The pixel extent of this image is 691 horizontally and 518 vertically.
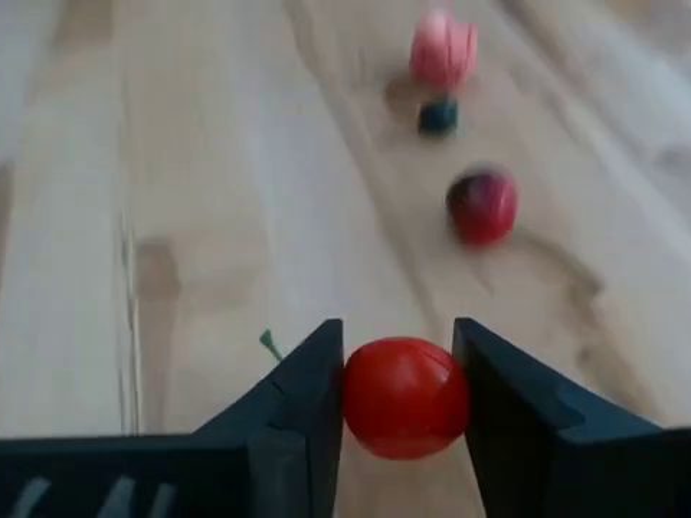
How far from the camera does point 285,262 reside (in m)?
0.15

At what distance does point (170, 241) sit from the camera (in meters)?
0.16

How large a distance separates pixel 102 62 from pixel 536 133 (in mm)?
198

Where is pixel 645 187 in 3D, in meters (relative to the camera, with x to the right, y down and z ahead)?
(0.104, -0.025, 0.158)

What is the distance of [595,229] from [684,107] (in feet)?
0.25

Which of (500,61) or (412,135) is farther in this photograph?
(500,61)

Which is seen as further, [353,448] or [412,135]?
[412,135]

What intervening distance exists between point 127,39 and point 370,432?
0.23 m

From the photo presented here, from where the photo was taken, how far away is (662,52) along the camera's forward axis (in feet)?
0.64

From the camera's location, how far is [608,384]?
0.12m

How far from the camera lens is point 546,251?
14.8cm

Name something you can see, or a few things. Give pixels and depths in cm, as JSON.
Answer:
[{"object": "small red round fruit", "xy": [405, 399], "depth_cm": 8.5}, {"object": "pink fruit", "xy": [445, 48], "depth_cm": 17.8}, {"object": "dark red cherry", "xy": [481, 205], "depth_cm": 14.0}, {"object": "tiny dark berry", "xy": [436, 115], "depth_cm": 17.4}]

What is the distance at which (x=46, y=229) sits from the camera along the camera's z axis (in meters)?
0.17

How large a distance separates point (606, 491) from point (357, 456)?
80 mm

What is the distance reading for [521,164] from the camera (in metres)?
0.17

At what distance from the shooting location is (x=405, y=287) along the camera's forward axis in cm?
14.5

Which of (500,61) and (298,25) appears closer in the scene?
(500,61)

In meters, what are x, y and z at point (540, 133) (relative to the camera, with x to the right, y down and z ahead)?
(0.075, -0.048, 0.176)
